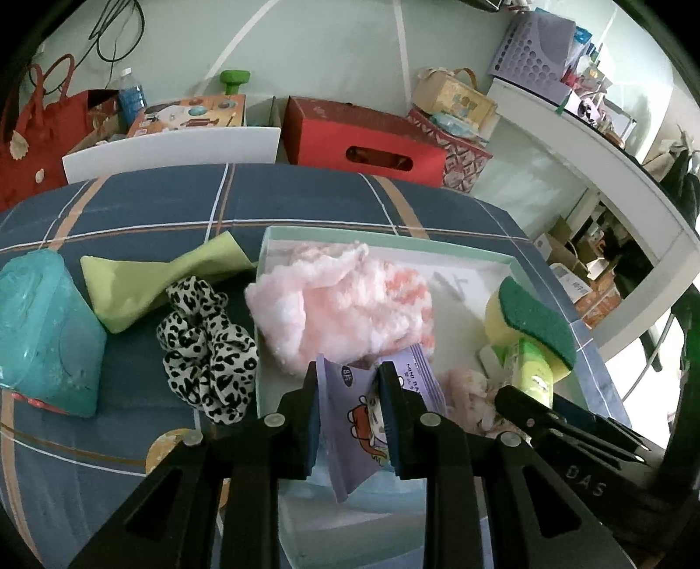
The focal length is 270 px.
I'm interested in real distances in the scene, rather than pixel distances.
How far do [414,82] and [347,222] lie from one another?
0.617 metres

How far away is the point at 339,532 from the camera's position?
0.112 m

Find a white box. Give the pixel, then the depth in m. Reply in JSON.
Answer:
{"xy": [175, 149], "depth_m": 0.293}

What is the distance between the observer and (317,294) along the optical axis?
0.163 meters

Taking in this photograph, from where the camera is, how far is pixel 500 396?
143 mm

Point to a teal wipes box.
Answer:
(44, 337)

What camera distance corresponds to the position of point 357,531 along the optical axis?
0.115 metres

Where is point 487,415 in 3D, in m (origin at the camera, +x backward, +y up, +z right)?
(-0.154, -0.077, 0.094)

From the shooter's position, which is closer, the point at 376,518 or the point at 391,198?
the point at 376,518

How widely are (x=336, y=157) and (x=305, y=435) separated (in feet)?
1.564

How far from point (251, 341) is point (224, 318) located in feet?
0.102

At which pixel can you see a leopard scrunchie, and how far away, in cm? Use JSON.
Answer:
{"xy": [206, 346], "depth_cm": 13.8}

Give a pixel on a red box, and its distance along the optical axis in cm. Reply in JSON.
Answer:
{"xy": [363, 140], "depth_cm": 44.1}

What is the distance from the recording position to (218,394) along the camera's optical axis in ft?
0.382

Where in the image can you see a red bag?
(26, 145)

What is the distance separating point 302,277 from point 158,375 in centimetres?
12.0

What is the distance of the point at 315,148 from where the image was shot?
1.373ft

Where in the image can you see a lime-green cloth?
(145, 285)

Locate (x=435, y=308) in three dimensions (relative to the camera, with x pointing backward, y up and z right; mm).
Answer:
(-237, -6, 78)

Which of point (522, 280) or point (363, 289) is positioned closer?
point (363, 289)

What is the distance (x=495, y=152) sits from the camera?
0.817 m

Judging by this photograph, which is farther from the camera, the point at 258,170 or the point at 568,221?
the point at 568,221

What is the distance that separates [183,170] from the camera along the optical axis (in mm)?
279
